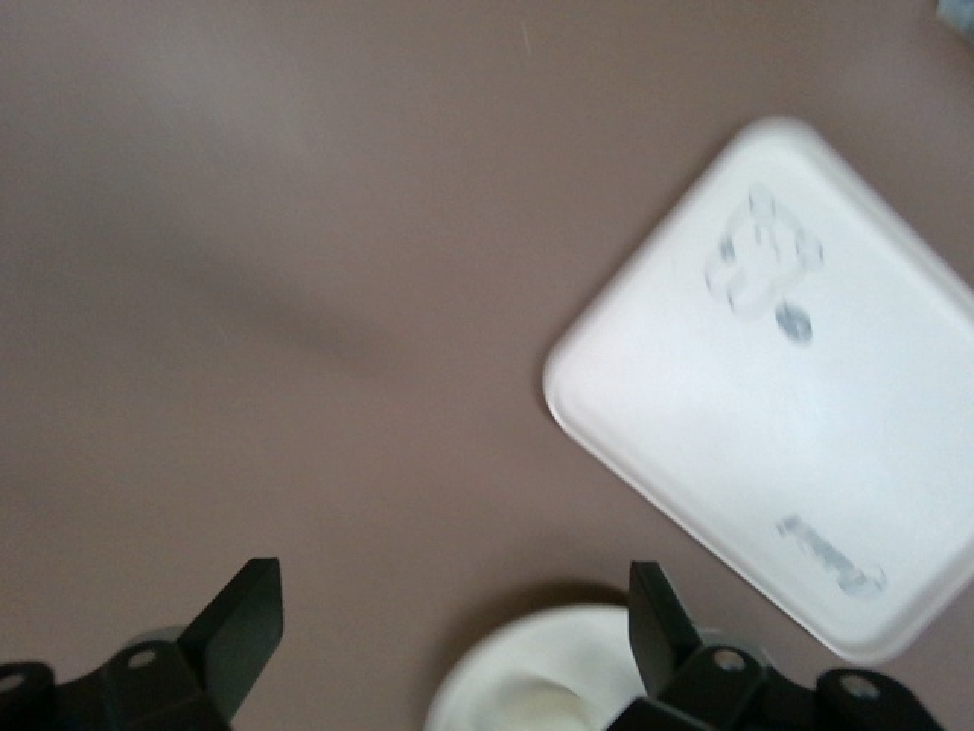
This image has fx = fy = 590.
gripper aim correction toward the tray at pixel <716, 411> = right: 0.148 metres, up: 0.020 metres
lateral gap from the jaws to the plate at pixel <533, 679> = right: 0.037 metres
the plate at pixel <533, 679> forward separation from the jaw tips along the gripper's axis = 0.208 metres
estimated depth of the tray at pixel <716, 411> = 0.362 metres
